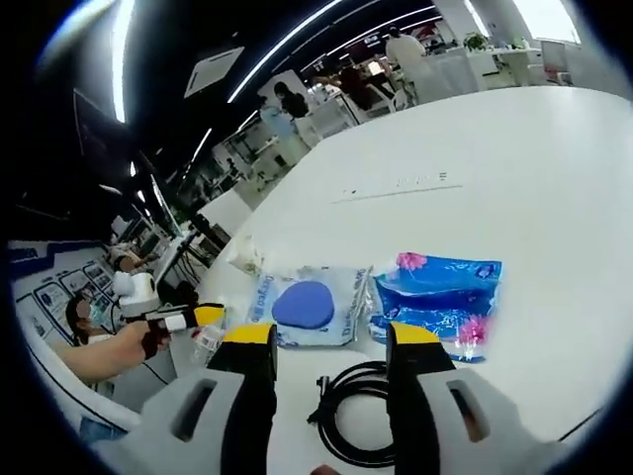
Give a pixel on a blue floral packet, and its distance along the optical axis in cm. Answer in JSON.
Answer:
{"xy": [440, 297], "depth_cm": 16.6}

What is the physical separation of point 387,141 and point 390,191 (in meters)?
0.286

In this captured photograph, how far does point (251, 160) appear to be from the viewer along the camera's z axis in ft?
15.894

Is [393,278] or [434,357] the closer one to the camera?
[434,357]

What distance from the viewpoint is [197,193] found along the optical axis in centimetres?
448.3

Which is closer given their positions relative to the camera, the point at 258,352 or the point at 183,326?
the point at 258,352

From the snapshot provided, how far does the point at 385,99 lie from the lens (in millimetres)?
2025

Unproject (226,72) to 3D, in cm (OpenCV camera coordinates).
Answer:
(-182.5, -289.3, 262.2)

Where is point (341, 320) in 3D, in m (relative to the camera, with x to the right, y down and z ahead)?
(0.018, 0.104, 0.230)

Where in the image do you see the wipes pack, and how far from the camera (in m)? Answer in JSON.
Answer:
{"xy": [305, 305], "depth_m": 0.278}

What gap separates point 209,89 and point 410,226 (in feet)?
15.434

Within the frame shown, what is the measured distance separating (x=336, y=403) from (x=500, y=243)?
249 millimetres

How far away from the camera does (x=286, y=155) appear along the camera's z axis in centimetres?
425.8

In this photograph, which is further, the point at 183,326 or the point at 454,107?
the point at 454,107

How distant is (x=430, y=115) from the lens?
1.799 ft

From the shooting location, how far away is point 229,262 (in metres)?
0.364

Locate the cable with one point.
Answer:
[361, 421]

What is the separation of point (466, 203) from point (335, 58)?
3.895m

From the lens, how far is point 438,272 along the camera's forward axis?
0.669ft

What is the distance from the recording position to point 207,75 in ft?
7.462
